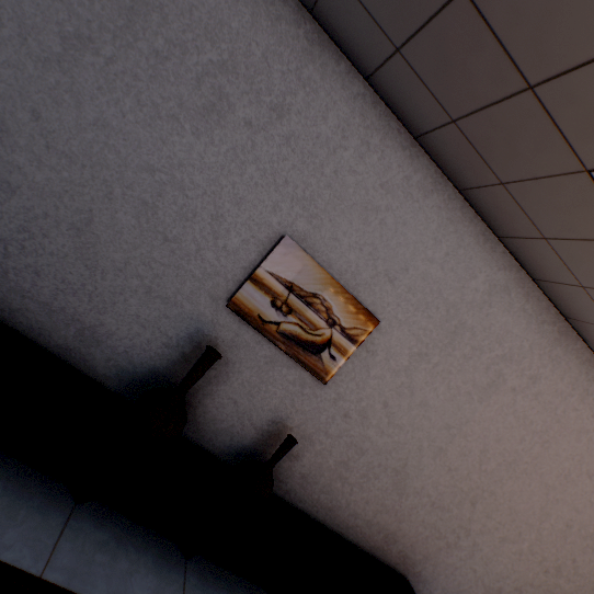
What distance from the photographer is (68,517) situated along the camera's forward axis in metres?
1.74

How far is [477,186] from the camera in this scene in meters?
2.43

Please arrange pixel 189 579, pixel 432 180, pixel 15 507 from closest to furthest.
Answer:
1. pixel 15 507
2. pixel 189 579
3. pixel 432 180

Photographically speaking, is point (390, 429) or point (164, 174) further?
point (390, 429)

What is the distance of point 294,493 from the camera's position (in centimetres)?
277

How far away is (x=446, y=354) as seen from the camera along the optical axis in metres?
2.88

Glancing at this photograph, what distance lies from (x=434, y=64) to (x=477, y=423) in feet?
8.94

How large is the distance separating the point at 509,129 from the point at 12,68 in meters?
2.65

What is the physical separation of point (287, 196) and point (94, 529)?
7.31ft

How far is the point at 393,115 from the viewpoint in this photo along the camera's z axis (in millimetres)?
2406

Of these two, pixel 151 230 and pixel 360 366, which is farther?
pixel 360 366

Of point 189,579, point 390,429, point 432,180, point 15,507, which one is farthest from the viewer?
point 390,429

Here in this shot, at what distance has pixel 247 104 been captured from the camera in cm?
217

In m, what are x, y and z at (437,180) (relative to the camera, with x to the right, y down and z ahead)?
(0.99, -0.83, 2.57)

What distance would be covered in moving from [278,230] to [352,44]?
116 cm

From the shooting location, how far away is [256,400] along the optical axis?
2.55 m

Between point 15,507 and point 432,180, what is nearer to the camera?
point 15,507

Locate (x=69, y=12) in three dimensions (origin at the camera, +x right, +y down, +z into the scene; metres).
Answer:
(-1.23, -1.53, 1.86)

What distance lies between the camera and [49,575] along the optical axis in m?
1.47

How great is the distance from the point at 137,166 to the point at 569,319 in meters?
3.50

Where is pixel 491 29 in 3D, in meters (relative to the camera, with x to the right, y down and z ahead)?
(0.79, -1.10, 1.51)

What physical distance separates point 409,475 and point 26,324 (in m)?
3.09

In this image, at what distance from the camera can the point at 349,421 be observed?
9.09 ft
